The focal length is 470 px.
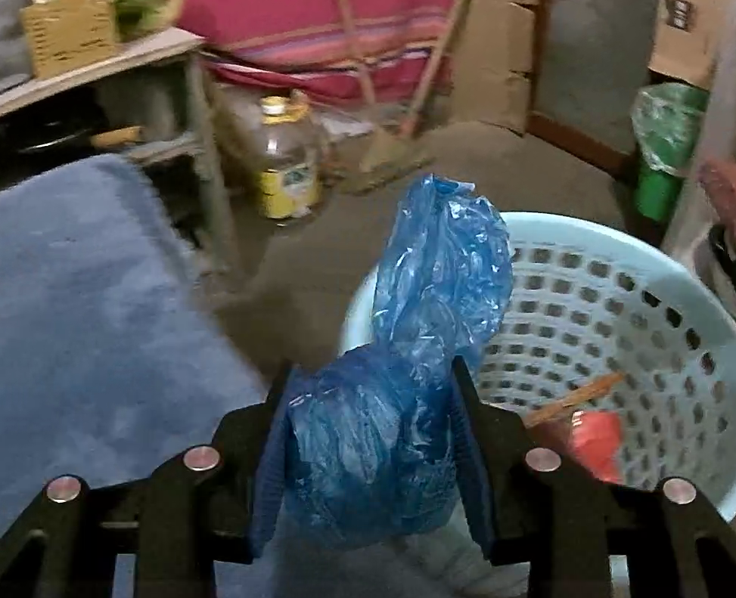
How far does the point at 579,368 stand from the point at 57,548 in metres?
0.39

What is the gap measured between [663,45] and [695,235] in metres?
0.57

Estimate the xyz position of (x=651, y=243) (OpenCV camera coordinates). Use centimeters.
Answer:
(78.4, -13.9, 111.6)

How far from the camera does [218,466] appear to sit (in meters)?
0.07

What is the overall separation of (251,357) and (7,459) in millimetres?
717

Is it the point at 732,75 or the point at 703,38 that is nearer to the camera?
the point at 732,75

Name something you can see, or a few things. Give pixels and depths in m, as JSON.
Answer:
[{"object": "crumpled blue plastic bag", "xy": [370, 450], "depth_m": 0.098}, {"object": "round pale-blue perforated plastic basket", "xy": [703, 321], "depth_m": 0.255}, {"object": "blue cloth-covered table", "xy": [14, 306], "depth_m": 0.251}, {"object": "red scrap", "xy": [597, 438], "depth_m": 0.312}, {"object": "thin orange-brown stick", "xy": [578, 397], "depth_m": 0.339}]

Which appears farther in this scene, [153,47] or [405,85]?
[405,85]

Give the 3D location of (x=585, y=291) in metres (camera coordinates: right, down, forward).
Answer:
(0.168, -0.003, 0.334)

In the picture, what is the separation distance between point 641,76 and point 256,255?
1234 mm

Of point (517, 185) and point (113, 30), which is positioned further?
point (517, 185)

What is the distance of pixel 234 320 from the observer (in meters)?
0.96

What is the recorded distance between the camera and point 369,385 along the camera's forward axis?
0.11 meters

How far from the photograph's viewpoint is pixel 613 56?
1.16 m

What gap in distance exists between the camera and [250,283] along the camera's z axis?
3.377 ft

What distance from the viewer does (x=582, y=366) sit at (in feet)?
1.20

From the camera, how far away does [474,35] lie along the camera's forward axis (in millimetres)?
1426

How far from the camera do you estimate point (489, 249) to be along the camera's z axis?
0.486ft
